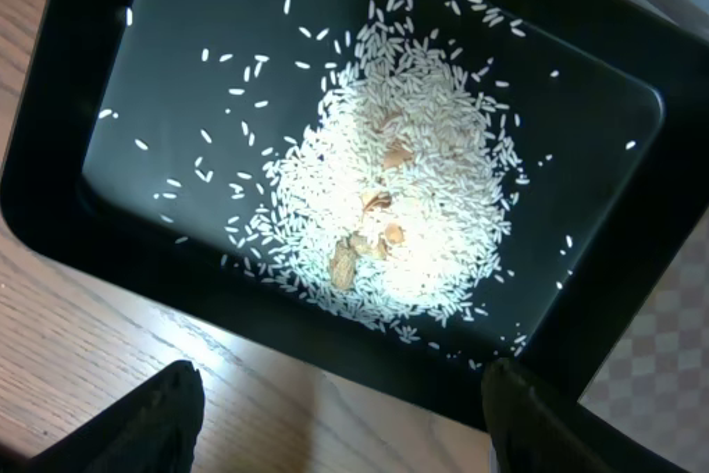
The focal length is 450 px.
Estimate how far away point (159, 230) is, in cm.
23.1
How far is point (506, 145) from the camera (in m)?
0.22
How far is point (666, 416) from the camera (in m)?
0.26
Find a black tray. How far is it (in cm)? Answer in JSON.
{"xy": [649, 89], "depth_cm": 21.3}
